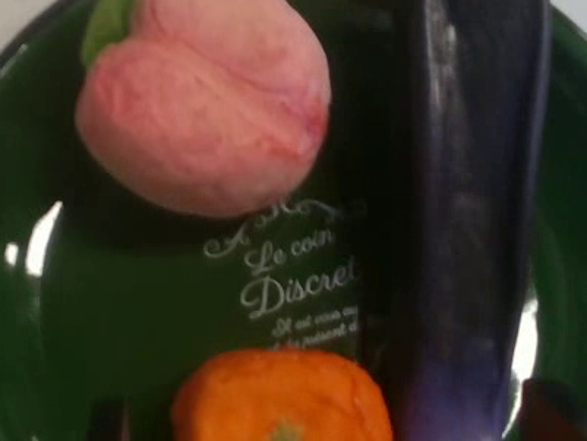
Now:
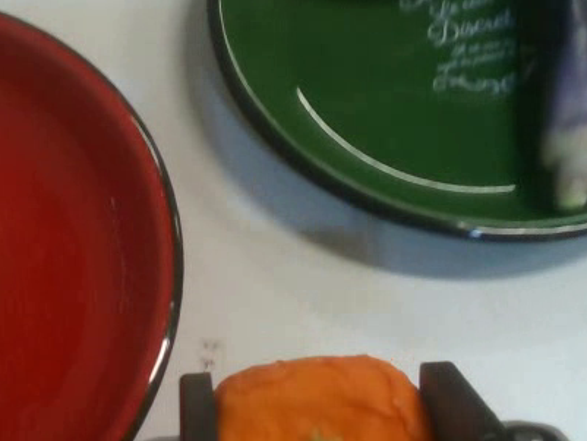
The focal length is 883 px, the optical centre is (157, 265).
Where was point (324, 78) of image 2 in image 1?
[95, 384]
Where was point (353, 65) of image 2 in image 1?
[136, 358]
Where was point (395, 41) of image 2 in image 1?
[196, 315]
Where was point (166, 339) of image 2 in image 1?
out of view
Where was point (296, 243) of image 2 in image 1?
out of view
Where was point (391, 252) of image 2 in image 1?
out of view
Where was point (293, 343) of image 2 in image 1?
out of view
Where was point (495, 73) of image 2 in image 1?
hidden
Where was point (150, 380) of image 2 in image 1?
out of view
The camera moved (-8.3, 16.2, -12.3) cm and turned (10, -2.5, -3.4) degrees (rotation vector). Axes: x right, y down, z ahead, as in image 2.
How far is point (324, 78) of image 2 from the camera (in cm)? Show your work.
In image 1: (95, 384)
Lens distortion: small
With the camera's turn undone = (95, 384) rotated by (-10, 2.5, 3.4) degrees = (120, 543)
Parallax in y = 543 - 78 = 465 px
Pixels from centre = 543 - 265 = 278 px
Depth = (focal length * move down - pixels from centre * move ahead) / parallax = (883 * 16.2 - 278 * (-12.3)) / 465 = (14304.6 - (-3419.4)) / 465 = 17724 / 465 = 38.1 cm
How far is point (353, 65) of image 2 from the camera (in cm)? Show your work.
In image 1: (136, 358)
Lens distortion: small
With the camera's turn undone = (136, 358) rotated by (-10, 2.5, 3.4) degrees = (164, 518)
Parallax in y = 518 - 65 = 453 px
Pixels from centre = 518 - 265 = 253 px
Depth = (focal length * move down - pixels from centre * move ahead) / parallax = (883 * 16.2 - 253 * (-12.3)) / 453 = (14304.6 - (-3111.9)) / 453 = 17416.5 / 453 = 38.4 cm
